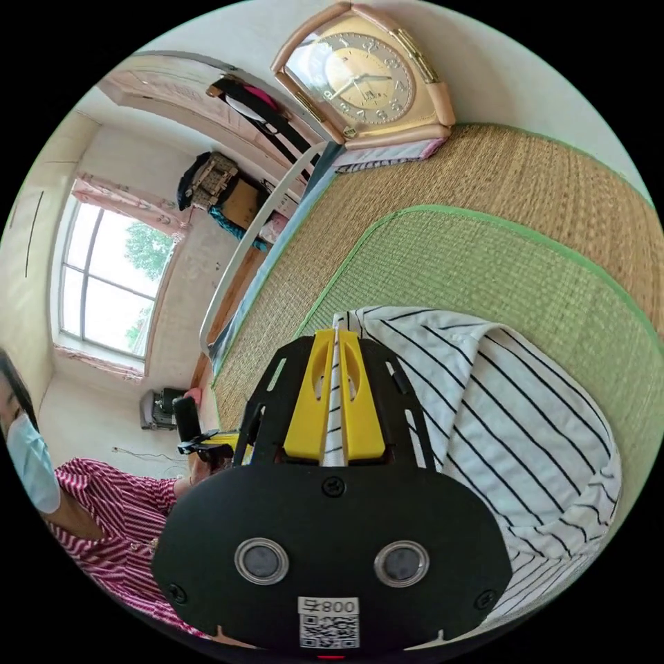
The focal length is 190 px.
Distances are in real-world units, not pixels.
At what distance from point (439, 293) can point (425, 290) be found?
0.65 inches

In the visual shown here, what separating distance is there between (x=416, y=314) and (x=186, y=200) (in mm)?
1694

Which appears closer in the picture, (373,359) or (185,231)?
(373,359)

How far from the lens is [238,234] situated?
1551mm

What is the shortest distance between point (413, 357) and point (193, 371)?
11.017 feet

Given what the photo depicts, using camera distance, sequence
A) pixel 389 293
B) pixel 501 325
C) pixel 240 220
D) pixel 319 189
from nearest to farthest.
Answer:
1. pixel 501 325
2. pixel 389 293
3. pixel 319 189
4. pixel 240 220

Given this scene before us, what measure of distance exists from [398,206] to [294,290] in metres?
0.242

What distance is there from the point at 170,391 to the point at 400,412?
3.671 m

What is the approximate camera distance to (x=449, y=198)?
188mm

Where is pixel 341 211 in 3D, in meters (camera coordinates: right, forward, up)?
(0.023, 0.344, 0.256)

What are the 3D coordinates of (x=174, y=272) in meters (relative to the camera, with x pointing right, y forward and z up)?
(-1.781, 1.724, 0.751)

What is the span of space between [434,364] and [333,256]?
24.5cm

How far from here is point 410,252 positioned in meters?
0.216

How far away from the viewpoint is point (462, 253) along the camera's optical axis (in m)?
0.168

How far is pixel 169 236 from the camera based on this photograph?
148.9 cm

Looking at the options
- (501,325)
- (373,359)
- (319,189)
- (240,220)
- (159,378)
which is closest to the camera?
(373,359)

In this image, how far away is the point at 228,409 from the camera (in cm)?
43.5

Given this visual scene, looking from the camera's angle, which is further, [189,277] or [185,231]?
[189,277]

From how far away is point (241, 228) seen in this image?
150.0cm

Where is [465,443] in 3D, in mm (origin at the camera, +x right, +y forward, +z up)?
(117, 129, -91)

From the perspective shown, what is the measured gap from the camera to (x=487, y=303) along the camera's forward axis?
0.144 metres

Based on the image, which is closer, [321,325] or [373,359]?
[373,359]

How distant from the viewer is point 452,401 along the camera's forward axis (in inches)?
5.78
